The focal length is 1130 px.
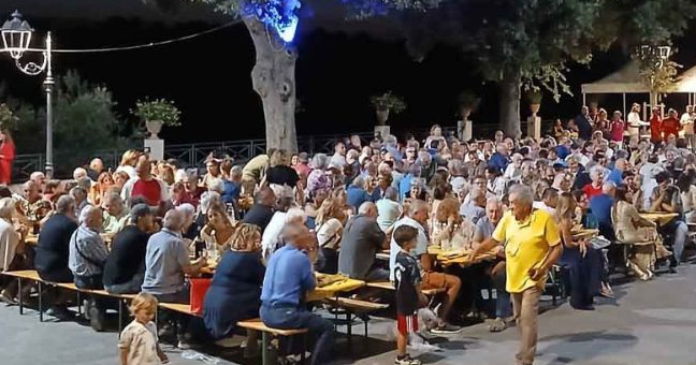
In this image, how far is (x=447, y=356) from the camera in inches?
371

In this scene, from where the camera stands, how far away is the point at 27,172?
78.1ft

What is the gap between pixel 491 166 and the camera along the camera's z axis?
17808 millimetres

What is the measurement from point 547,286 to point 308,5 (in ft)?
43.6

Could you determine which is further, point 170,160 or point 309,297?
point 170,160

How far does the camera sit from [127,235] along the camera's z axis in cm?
1037

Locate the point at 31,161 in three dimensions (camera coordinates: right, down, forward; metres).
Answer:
(-6.43, -0.41, 23.97)

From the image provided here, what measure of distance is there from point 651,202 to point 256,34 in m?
12.2

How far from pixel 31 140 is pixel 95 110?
5.25ft

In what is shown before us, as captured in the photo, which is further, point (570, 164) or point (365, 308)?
point (570, 164)

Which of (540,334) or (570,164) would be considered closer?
(540,334)

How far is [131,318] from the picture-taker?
35.7ft

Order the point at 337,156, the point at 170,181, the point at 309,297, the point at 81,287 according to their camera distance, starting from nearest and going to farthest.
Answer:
the point at 309,297, the point at 81,287, the point at 170,181, the point at 337,156

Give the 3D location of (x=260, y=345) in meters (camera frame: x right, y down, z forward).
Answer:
(-0.73, 1.37, 9.58)

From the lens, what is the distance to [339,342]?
33.4ft

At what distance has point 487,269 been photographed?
35.7 feet

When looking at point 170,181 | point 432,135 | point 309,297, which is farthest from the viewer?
point 432,135

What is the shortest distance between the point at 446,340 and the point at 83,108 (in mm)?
18688

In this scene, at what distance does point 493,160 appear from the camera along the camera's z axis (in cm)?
1854

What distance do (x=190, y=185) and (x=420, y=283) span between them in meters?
5.76

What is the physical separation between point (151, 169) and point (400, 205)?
13.5 ft

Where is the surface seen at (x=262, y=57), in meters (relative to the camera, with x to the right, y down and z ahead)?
(-1.78, -2.64, 24.35)

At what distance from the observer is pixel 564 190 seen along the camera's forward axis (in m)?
12.4
